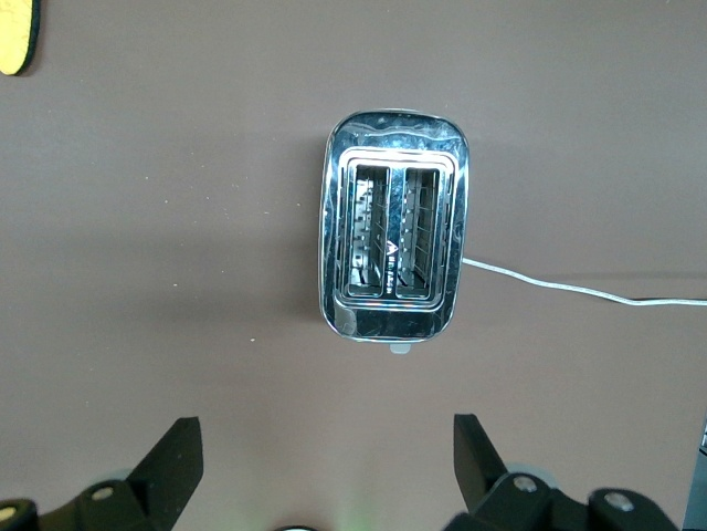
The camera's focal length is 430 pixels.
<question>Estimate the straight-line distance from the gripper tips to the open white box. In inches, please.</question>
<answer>I can't find the open white box in this picture.</answer>
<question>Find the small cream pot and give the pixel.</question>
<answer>I'd need a view that shows the small cream pot, and this one doesn't.</answer>
